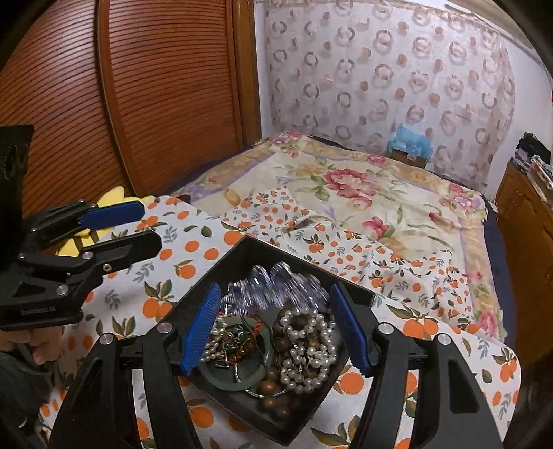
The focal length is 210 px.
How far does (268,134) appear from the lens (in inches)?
85.12

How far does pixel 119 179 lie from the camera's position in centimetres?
69.1

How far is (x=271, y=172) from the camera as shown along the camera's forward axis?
3.196 ft

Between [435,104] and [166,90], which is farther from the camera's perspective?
[435,104]

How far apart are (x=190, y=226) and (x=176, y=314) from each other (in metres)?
0.176

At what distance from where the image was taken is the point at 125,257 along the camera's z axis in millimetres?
97

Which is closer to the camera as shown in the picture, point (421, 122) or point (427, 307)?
point (427, 307)

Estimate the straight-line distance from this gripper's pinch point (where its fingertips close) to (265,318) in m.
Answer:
0.060

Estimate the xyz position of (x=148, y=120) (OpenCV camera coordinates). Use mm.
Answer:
(-521, -462, 668)

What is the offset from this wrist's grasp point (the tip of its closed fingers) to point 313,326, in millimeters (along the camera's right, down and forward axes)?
(31, 44, 39)

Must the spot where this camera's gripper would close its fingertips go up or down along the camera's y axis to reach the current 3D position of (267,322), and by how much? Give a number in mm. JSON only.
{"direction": "down", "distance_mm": 40}

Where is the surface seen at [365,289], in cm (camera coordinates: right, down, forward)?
(6.8, 4.3, 14.9)

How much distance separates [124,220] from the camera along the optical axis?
0.148 meters

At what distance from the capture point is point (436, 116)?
1.167 m

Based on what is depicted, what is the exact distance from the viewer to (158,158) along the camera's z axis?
2.606ft

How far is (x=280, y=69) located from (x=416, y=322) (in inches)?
86.55

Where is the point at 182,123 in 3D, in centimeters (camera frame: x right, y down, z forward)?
(-43.2, -50.8, 82.3)

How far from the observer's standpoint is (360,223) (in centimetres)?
70.3

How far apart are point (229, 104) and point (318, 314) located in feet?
3.916

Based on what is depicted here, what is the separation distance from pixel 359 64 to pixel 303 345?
1.962 metres

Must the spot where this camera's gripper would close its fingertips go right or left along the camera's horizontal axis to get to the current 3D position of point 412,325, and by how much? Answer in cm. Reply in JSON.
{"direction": "right", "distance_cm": 13.9}

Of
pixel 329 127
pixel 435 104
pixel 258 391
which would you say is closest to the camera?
pixel 258 391

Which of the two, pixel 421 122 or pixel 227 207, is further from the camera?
pixel 421 122

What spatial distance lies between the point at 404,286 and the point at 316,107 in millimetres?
1831

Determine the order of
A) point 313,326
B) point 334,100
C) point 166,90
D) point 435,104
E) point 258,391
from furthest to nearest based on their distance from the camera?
point 334,100 > point 435,104 > point 166,90 > point 313,326 > point 258,391

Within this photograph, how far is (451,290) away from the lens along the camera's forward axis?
44.4cm

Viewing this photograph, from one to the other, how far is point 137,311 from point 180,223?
15.2 centimetres
